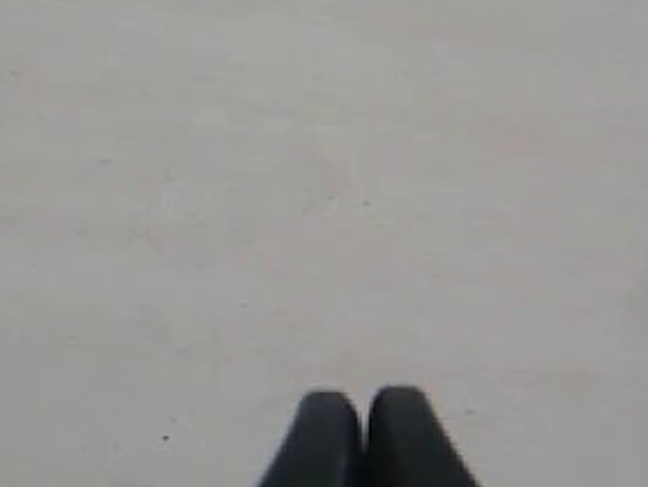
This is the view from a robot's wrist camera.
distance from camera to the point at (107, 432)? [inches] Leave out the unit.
13.4
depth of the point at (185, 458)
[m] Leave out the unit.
0.335
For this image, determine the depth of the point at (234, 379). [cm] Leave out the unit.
36.0
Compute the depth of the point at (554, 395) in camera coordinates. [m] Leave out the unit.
0.366
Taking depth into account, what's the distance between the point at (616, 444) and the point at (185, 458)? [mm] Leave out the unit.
131
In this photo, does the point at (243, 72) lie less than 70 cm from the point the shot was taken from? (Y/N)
Y
